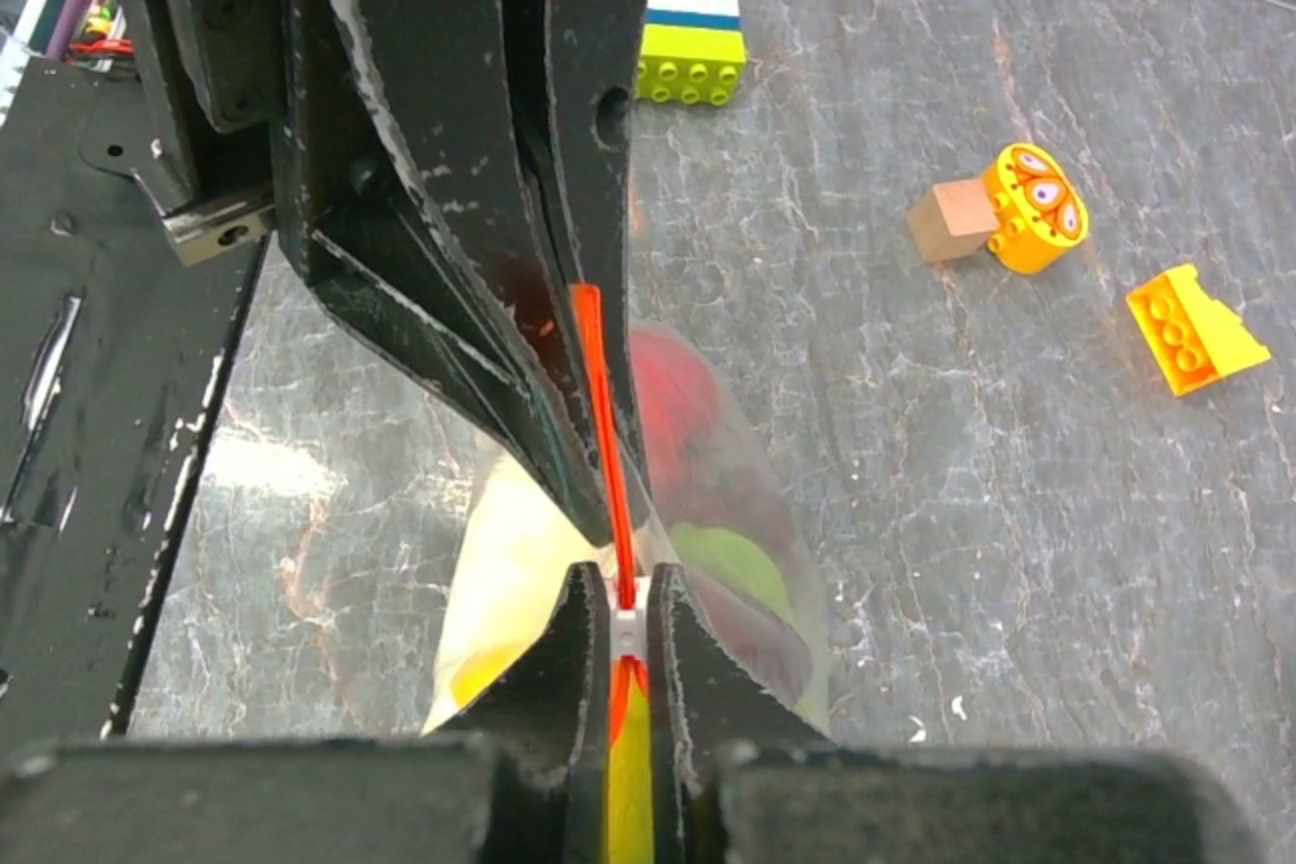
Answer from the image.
Please, the length of the yellow block @ column 1205, row 349? about 2.5 inches
What distance separates the yellow block @ column 1205, row 349 from the camera? about 18.1 inches
